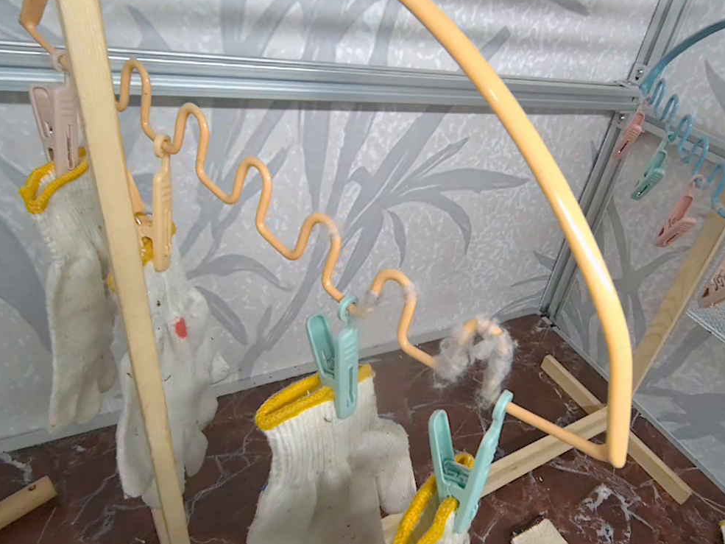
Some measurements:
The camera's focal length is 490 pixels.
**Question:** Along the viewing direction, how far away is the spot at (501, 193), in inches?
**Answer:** The estimated depth of the spot at (501, 193) from the camera is 30.9 inches.

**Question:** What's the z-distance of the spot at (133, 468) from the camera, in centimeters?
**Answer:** In camera coordinates, the spot at (133, 468) has a depth of 29.7 centimeters.

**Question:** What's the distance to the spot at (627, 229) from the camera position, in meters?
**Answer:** The camera is separated from the spot at (627, 229) by 0.826 meters.

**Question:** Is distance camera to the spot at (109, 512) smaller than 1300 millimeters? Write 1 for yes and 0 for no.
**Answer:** 1

